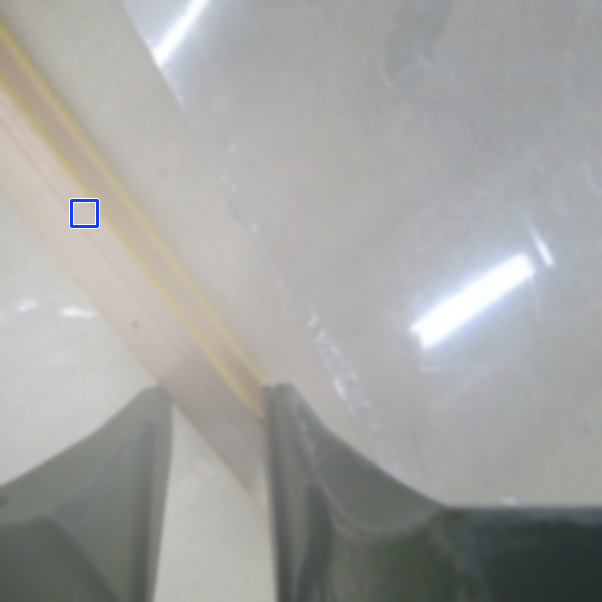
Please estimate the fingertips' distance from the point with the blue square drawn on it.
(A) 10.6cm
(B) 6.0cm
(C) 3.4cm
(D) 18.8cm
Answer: (B) 6.0cm
